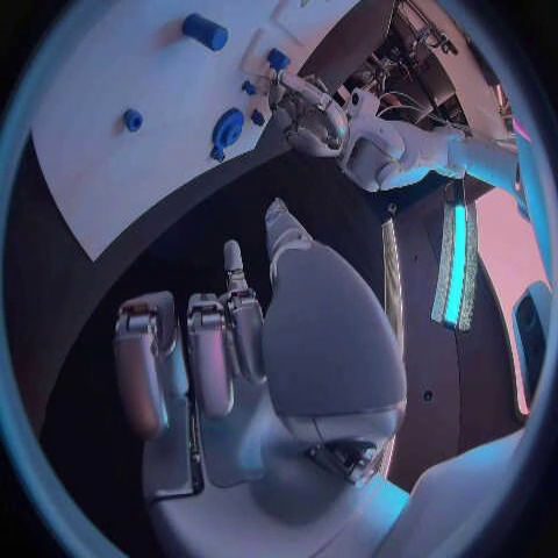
1. From where this photo was taken, how far away is the surface at 159,174 in centimeters? Just the number.
15.6
2. Could you estimate how far the surface at 181,180 is from the camera in centimeters? Just the number.
21.1
3. Quick sanity check: the surface at 135,258 more than 10 centimetres out from the camera?
Yep
